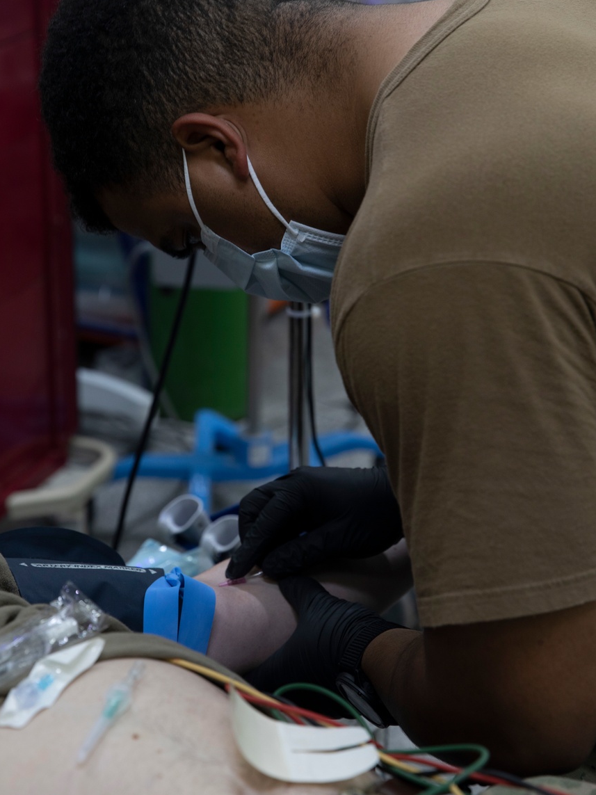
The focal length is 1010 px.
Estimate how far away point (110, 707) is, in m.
0.735
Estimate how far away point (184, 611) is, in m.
1.070
